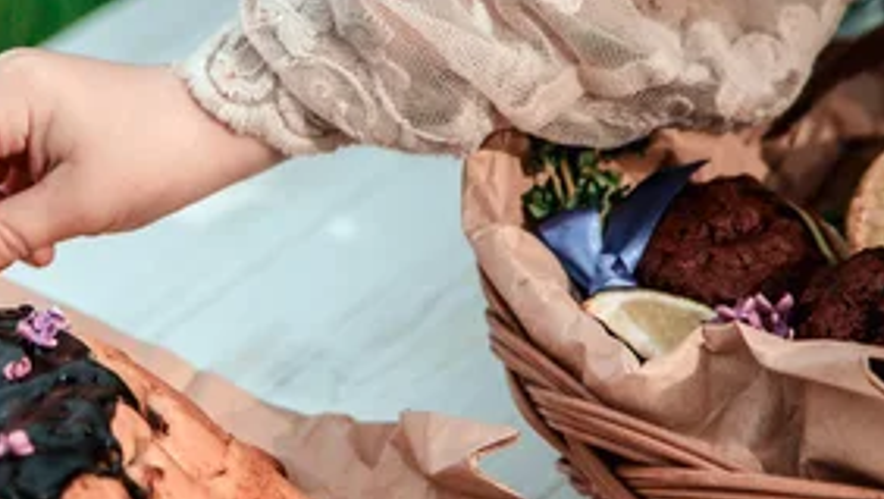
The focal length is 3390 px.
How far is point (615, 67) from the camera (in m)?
1.11
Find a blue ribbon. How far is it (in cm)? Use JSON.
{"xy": [612, 233], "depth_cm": 112.6}
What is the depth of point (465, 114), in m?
1.11
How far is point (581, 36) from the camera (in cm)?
110.1
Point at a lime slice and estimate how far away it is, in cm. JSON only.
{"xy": [647, 318], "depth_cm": 109.3}
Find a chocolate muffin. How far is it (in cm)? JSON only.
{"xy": [728, 246], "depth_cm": 111.9}
